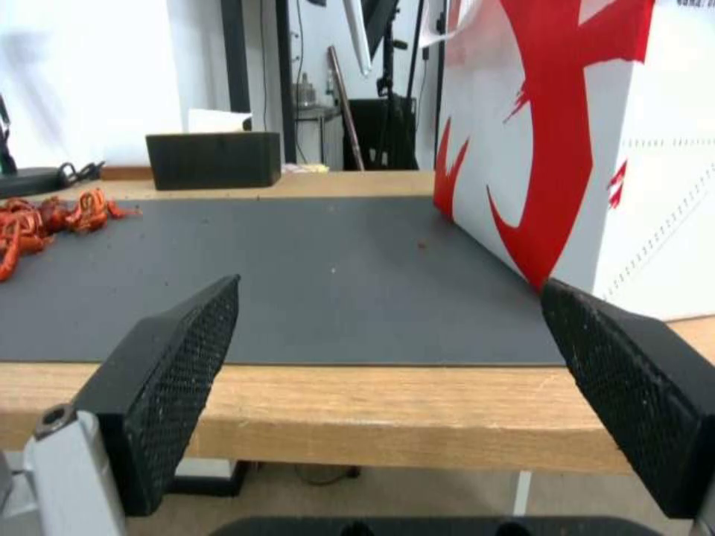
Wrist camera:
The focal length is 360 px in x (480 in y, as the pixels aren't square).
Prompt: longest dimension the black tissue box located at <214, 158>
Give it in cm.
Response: 23.6 cm.

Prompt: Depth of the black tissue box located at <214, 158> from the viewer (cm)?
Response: 66.5 cm.

